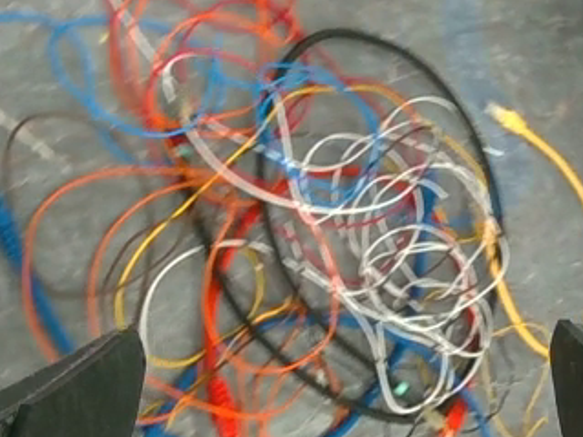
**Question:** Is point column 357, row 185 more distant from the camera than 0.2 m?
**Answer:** yes

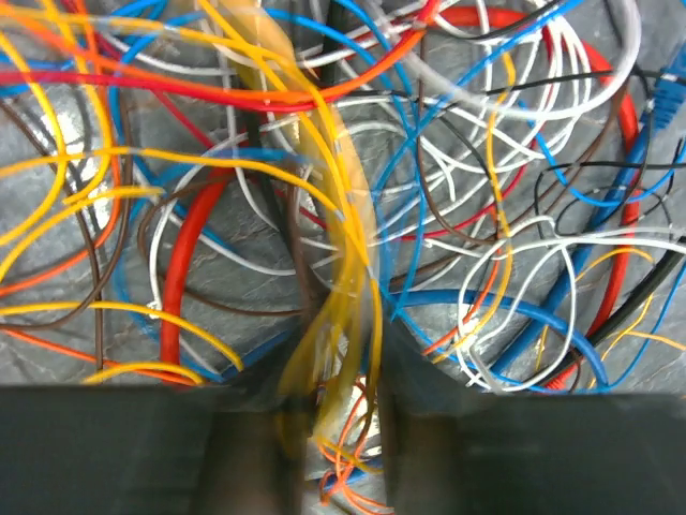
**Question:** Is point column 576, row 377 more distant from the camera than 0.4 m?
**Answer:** no

